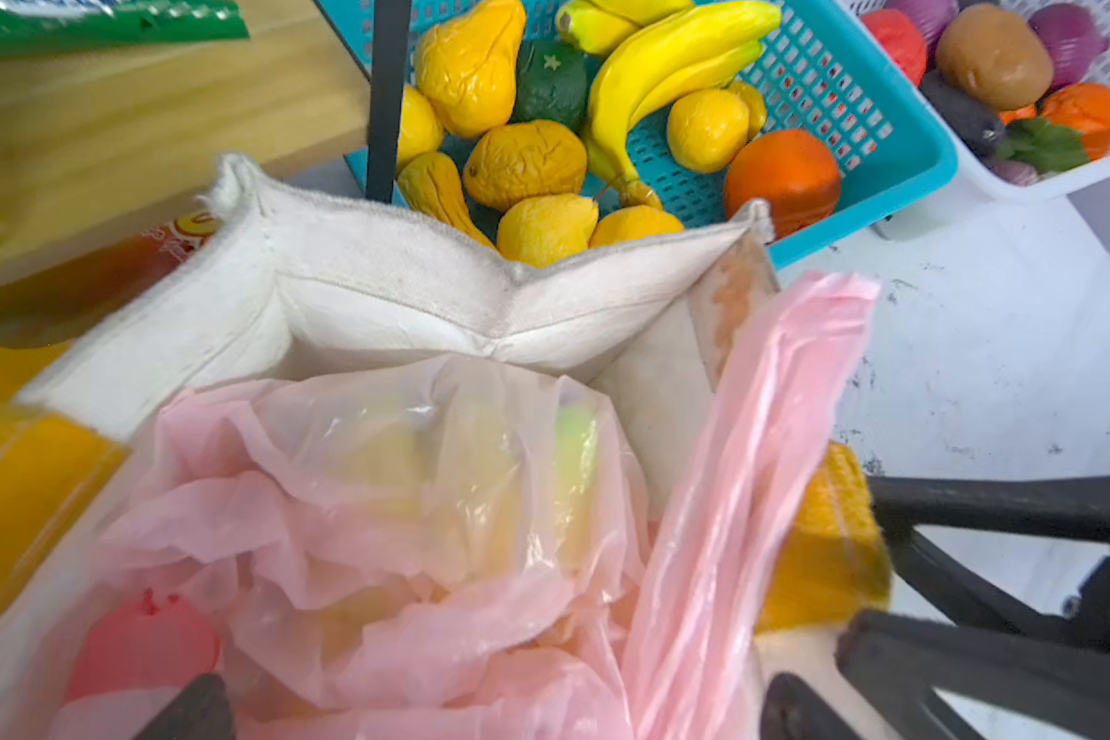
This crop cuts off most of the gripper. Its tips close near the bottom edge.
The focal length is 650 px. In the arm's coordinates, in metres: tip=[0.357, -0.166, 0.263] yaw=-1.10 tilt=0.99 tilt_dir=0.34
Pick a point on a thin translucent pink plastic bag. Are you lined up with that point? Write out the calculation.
Thin translucent pink plastic bag: pixel (397, 557)
Where the gripper would land if it went straight down: (449, 728)
Error right in the picture ~ -0.014 m
Error up in the picture ~ 0.033 m
Picture right, in the arm's axes = (cos(yaw), sin(yaw)) = (cos(-1.10), sin(-1.10)) = (0.454, -0.891)
Picture up, in the arm's axes = (-sin(yaw), cos(yaw)) = (0.891, 0.454)
Move = error right * picture right + error up * picture up = -0.014 * (0.454, -0.891) + 0.033 * (0.891, 0.454) = (0.023, 0.027) m
Target = tip + move = (0.357, -0.166) + (0.023, 0.027) = (0.380, -0.139) m
Length of the move = sqrt(0.023**2 + 0.027**2) = 0.035 m
Lined up (within 0.02 m)? 0.035 >= 0.02, so no
